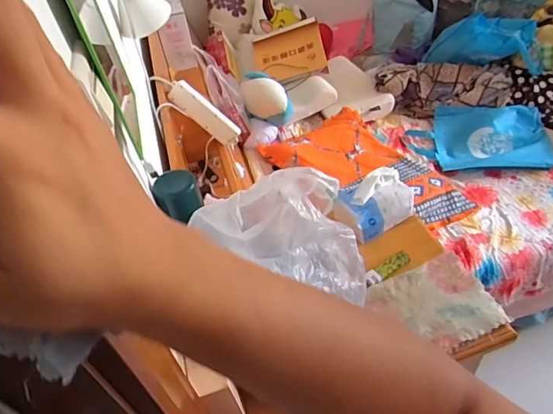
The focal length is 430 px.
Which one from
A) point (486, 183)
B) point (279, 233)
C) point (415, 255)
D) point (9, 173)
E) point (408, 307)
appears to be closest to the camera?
point (9, 173)

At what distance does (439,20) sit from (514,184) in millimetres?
1127

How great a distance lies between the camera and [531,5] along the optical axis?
1.889 m

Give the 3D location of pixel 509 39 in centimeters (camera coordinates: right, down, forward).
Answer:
(93.1, -67.0, 169.2)

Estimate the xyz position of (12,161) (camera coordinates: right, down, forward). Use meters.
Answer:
(-0.087, -0.015, 0.143)

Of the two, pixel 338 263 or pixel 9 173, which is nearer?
pixel 9 173

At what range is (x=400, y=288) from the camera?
689 millimetres

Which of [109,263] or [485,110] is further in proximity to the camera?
[485,110]

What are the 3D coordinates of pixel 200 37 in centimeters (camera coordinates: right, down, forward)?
(-39.0, -87.8, 222.1)

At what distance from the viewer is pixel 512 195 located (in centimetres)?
142.7

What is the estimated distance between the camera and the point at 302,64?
1.851 meters

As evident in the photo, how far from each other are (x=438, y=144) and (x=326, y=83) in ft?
1.653

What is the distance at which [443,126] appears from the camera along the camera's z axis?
1.692 metres

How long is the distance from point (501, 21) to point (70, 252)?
199.1 cm

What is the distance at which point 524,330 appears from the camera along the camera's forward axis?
5.043ft

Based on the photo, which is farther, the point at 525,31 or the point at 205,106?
the point at 525,31

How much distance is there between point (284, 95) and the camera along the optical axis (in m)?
1.578

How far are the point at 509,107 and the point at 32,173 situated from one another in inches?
72.74

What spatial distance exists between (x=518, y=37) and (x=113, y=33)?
5.069 ft

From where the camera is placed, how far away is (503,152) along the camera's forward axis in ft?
5.029

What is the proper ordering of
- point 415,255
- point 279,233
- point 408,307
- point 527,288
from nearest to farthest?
1. point 279,233
2. point 408,307
3. point 415,255
4. point 527,288

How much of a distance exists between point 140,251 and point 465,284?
2.027 ft

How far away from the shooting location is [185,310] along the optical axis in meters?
0.191
